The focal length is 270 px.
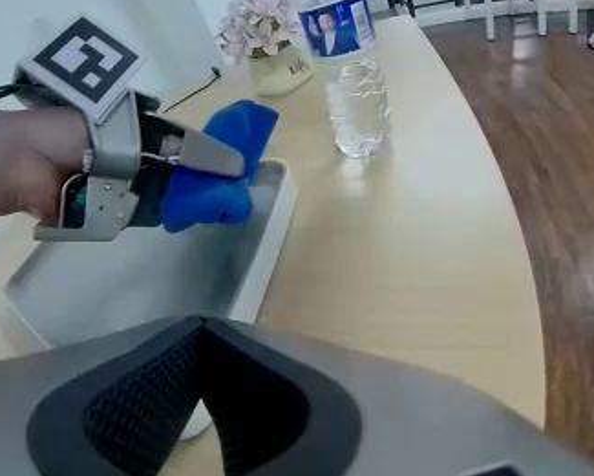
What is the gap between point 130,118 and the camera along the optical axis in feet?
0.456

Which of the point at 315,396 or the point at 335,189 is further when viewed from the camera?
the point at 335,189

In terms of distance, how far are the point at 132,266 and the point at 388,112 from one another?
0.319m

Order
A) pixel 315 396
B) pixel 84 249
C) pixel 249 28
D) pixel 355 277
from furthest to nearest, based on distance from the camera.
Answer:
pixel 249 28, pixel 84 249, pixel 355 277, pixel 315 396

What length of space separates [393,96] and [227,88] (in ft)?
1.440

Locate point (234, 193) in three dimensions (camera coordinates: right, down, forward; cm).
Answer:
(-5.2, -3.7, 22.8)

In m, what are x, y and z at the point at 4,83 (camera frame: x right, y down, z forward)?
(-0.827, -0.429, 0.416)

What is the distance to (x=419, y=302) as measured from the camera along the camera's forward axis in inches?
7.78

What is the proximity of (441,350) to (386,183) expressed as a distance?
0.514 ft

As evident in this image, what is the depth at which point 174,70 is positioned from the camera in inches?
43.45

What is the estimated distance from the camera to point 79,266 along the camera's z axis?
0.951 ft

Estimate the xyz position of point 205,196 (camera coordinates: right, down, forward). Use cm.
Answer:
(-7.3, -3.2, 21.3)

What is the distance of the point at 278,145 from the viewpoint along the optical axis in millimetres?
370

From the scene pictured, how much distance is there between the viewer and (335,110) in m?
0.273

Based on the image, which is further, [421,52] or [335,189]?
[421,52]

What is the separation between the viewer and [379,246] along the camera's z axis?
234 mm

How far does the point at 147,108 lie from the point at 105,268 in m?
0.218

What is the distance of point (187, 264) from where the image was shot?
25.1cm

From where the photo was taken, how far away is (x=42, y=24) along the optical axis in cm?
29.9

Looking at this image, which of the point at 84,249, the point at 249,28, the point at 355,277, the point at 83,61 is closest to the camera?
the point at 83,61

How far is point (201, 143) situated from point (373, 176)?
17.6 centimetres

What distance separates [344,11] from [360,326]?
0.238 metres

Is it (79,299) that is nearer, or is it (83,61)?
(83,61)
